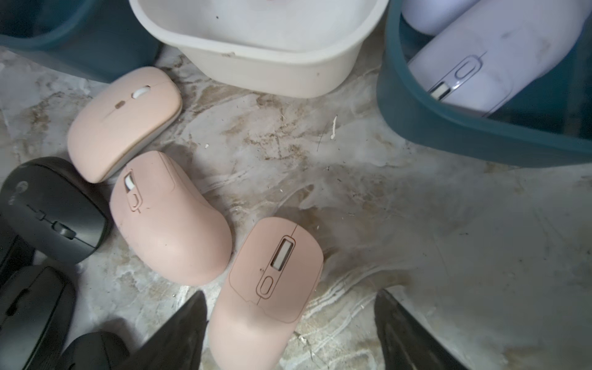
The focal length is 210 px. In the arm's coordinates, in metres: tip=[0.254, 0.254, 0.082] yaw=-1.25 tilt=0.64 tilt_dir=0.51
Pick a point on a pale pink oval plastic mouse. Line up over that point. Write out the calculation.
Pale pink oval plastic mouse: at (173, 229)
Going straight down, the gripper lands at: (301, 278)
Error right in the picture ≈ -0.087 m
Error up in the picture ≈ 0.029 m
Picture right, in the arm's axes = (cos(yaw), sin(yaw)) = (cos(-1.25), sin(-1.25)) = (0.315, -0.949)
Picture up, in the arm's axes = (-sin(yaw), cos(yaw)) = (0.949, 0.315)
Move = error right * picture right + error up * picture up = -0.087 * (0.315, -0.949) + 0.029 * (0.949, 0.315) = (0.000, 0.092) m
Goal = tip + move = (0.254, 0.254) + (0.000, 0.092) = (0.254, 0.346) m
Length of the move = sqrt(0.000^2 + 0.092^2) = 0.092 m
Lined up before moving (within 0.02 m)? 0.092 >= 0.02, so no
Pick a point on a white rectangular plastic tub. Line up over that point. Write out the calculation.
White rectangular plastic tub: at (305, 39)
Going straight down, the gripper lands at: (301, 278)
Error right in the picture ≈ 0.002 m
Error up in the picture ≈ 0.180 m
Picture right, in the arm's axes = (cos(yaw), sin(yaw)) = (cos(-1.25), sin(-1.25)) = (0.315, -0.949)
Picture up, in the arm's axes = (-sin(yaw), cos(yaw)) = (0.949, 0.315)
Move = error right * picture right + error up * picture up = 0.002 * (0.315, -0.949) + 0.180 * (0.949, 0.315) = (0.171, 0.055) m
Goal = tip + move = (0.254, 0.254) + (0.171, 0.055) = (0.425, 0.309) m
Length of the move = sqrt(0.171^2 + 0.055^2) = 0.180 m
Lined up before moving (within 0.02 m)? 0.180 >= 0.02, so no
